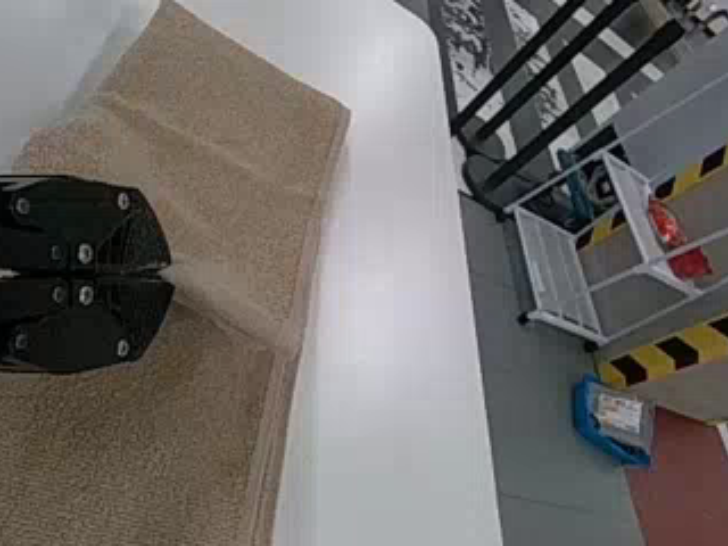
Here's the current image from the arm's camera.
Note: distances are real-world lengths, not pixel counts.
* **pixel (474, 360) to pixel (583, 451) dist:** 1.62 m.
* **depth to pixel (710, 442):** 2.33 m.
* **excess range of pixel (583, 451) relative to pixel (262, 396):** 1.50 m.
* **depth of pixel (474, 360):** 0.41 m.
* **depth to pixel (722, 447):** 2.36 m.
* **far object pixel (676, 71) vs pixel (690, 308):** Pixel (676, 71).
* **straight-line distance pixel (262, 396) to pixel (710, 442):** 2.71 m.
